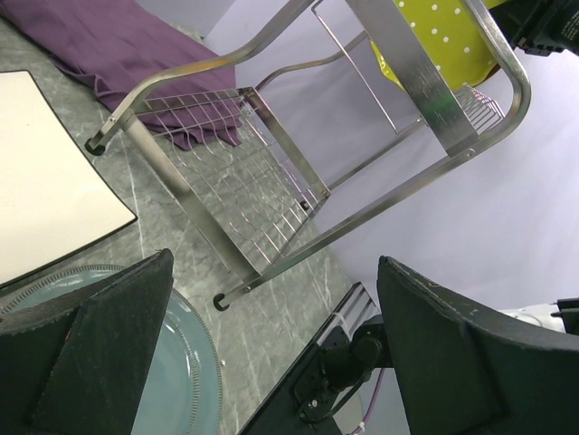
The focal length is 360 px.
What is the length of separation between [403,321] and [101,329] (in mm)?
89

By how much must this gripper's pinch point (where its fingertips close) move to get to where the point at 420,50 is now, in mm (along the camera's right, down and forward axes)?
(118, -161, 149)

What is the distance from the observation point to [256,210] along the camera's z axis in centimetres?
65.8

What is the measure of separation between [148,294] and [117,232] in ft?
1.08

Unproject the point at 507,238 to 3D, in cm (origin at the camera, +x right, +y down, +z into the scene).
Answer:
(42.3, 3.7, 67.9)

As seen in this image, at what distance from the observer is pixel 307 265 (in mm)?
698

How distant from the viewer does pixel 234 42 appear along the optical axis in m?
0.84

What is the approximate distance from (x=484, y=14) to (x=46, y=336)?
32.7 centimetres

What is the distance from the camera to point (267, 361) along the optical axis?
1.629ft

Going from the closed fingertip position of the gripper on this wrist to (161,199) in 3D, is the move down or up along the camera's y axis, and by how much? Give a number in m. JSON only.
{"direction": "up", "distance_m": 0.046}

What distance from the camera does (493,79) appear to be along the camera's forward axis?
2.119ft

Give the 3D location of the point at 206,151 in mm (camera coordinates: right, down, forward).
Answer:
(-145, -121, 630)

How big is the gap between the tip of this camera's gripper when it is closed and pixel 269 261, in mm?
460

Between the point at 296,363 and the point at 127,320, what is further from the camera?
the point at 296,363

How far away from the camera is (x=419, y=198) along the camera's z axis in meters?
0.73

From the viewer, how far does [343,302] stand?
2.409 ft

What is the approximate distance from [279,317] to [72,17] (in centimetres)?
51.3

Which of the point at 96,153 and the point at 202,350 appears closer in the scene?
the point at 202,350

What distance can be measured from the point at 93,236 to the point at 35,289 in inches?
3.59

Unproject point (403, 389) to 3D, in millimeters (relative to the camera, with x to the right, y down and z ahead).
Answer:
(37, 54, 113)

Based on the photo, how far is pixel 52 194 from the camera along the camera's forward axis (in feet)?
1.19

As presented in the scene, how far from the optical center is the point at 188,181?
56.0 cm

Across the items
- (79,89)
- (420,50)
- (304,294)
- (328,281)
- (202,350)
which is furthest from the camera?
(328,281)

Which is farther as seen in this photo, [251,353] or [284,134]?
[284,134]

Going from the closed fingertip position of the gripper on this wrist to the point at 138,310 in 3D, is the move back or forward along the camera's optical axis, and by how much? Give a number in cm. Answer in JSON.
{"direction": "back", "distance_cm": 3.3}

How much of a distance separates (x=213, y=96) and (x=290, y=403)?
1.696 ft

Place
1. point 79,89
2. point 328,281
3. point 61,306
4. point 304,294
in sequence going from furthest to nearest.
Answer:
point 328,281
point 304,294
point 79,89
point 61,306
